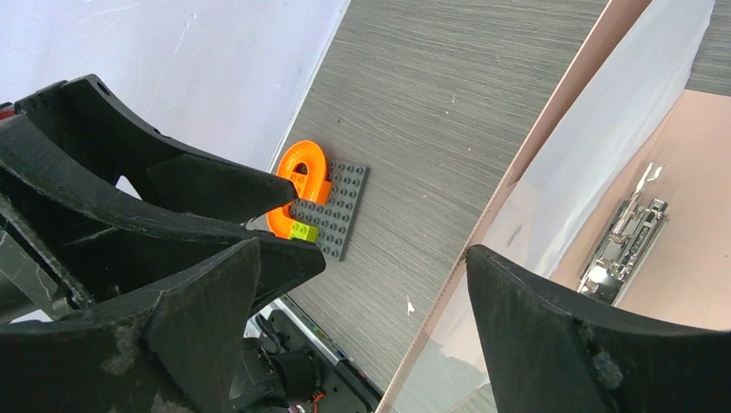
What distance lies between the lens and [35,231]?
10.6 centimetres

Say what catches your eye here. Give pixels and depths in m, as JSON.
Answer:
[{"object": "clip", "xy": [624, 237], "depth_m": 0.314}]

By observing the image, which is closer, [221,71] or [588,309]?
[588,309]

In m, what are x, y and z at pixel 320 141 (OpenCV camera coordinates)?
(-0.070, -0.098, 0.549)

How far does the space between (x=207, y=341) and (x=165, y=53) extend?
19.69 inches

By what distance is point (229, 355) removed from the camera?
0.397 feet

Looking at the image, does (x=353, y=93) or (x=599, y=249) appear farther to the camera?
(x=353, y=93)

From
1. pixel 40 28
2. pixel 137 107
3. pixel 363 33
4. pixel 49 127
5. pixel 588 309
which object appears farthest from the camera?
pixel 363 33

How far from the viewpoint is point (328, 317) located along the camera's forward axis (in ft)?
1.603

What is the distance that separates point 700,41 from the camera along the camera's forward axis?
30.4cm

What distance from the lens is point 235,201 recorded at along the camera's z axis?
21.7cm

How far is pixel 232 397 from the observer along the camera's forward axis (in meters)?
0.358

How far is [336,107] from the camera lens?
0.542 meters

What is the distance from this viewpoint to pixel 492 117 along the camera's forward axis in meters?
0.403

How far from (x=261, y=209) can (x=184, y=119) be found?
39.4 centimetres

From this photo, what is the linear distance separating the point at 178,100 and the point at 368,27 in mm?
289

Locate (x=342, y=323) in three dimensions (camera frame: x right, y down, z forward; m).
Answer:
(-0.032, 0.147, 0.473)

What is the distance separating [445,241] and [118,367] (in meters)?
0.368
